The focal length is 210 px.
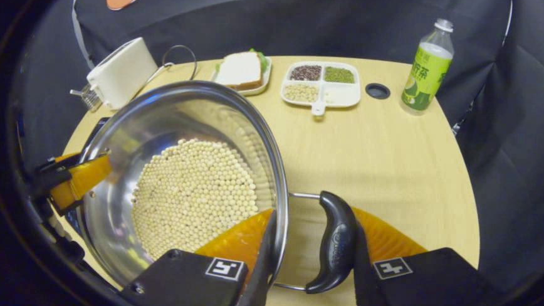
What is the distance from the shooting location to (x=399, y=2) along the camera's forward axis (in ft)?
1.084

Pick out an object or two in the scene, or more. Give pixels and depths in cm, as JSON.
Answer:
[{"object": "green bottle", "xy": [428, 66], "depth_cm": 21.7}, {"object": "pot", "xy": [168, 109], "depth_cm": 22.0}]

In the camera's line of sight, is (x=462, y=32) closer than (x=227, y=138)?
No

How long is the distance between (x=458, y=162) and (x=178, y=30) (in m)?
0.909

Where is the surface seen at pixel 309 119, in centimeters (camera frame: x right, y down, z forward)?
(6.8, -6.9, 35.5)

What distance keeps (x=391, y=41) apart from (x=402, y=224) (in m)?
0.601

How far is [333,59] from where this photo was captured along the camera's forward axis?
1.502 ft

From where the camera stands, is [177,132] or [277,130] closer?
[177,132]

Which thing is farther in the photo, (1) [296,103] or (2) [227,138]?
(1) [296,103]

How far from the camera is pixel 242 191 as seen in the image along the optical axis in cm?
20.2

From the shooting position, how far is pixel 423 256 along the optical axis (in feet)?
0.189

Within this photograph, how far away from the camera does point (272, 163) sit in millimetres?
134

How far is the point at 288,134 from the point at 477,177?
82.4 cm

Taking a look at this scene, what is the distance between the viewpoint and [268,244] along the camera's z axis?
100mm

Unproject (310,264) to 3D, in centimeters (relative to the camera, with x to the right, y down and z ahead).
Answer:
(4.1, 16.3, 21.9)

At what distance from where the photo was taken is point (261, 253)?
0.295 ft

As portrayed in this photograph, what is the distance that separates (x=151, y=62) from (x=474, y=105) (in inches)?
51.31

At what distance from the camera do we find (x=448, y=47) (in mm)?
175
